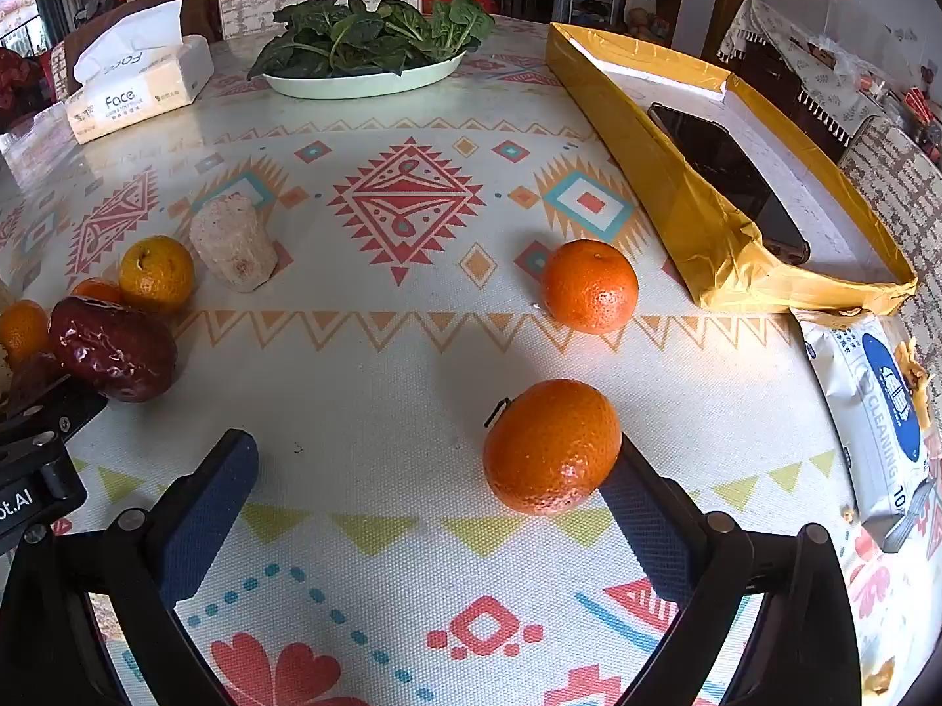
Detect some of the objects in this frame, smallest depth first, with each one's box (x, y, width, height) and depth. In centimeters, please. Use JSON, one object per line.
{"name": "dark red date", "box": [50, 297, 127, 105], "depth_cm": 10.4}
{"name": "yellow cardboard box", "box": [547, 24, 371, 290], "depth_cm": 12.8}
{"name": "beige candy block", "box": [190, 194, 88, 98], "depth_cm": 13.0}
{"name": "black smartphone", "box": [647, 103, 163, 163], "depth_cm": 21.6}

